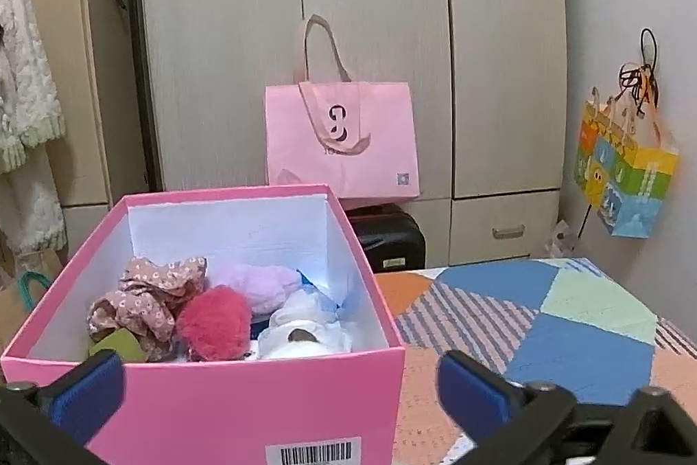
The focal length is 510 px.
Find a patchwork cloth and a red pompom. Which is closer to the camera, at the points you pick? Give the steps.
Patchwork cloth: at (579, 321), depth ≈ 41.8 cm
Red pompom: at (213, 322), depth ≈ 36.5 cm
Depths: 36.5 < 41.8
Closer to the camera: red pompom
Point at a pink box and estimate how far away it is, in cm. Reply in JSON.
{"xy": [215, 417], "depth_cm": 23.7}
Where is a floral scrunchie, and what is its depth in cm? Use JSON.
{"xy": [147, 293], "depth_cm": 37.1}
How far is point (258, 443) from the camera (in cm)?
24.4
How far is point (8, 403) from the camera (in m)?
0.09
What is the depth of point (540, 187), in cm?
124.5
